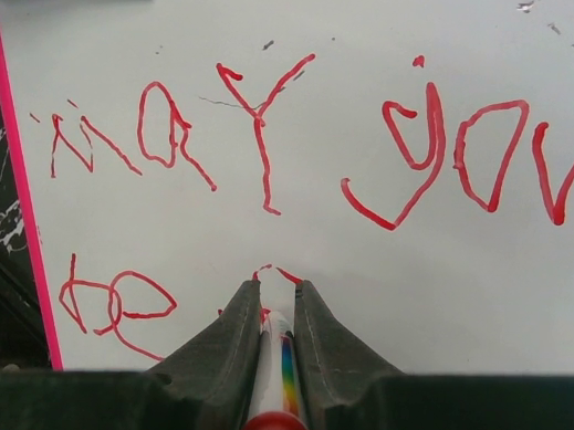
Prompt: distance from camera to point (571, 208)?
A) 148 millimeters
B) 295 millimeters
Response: A)

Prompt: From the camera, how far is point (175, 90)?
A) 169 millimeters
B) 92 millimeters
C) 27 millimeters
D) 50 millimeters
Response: A)

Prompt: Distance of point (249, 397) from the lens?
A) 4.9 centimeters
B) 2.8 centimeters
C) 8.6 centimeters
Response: C)

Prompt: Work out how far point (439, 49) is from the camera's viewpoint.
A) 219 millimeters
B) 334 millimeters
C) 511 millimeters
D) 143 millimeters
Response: D)

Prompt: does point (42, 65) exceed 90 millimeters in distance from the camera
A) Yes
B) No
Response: A)

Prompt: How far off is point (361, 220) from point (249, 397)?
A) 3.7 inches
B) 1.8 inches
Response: A)

